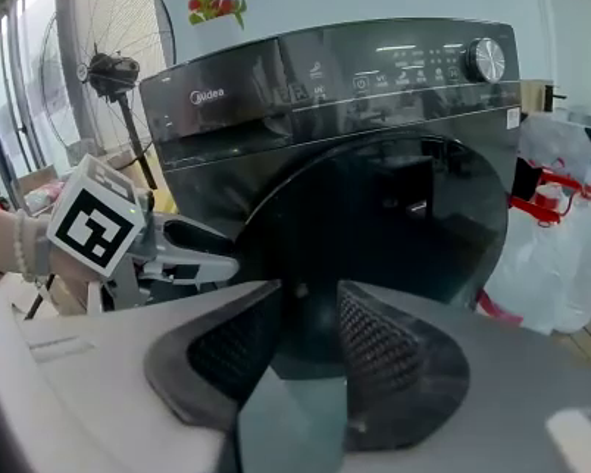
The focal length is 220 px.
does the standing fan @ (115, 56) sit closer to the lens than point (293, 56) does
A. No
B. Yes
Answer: A
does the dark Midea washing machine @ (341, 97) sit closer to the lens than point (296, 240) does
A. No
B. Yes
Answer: B
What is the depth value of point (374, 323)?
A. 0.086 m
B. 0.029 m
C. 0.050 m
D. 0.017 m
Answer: A
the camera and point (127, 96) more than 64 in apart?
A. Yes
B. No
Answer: B
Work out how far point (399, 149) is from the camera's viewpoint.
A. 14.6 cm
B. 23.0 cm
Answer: B
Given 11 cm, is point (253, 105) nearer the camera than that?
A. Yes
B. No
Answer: B
